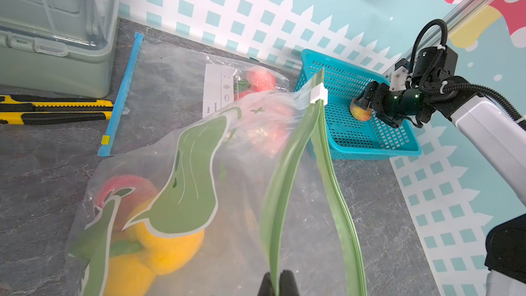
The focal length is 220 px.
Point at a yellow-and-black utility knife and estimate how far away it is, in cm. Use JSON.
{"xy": [67, 110], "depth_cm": 31.9}
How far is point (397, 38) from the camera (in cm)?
67.1
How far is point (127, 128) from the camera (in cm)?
36.0
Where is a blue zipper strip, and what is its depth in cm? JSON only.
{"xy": [104, 149], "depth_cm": 32.8}
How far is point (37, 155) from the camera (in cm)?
29.3
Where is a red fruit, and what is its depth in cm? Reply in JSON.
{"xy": [262, 81], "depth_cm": 46.8}
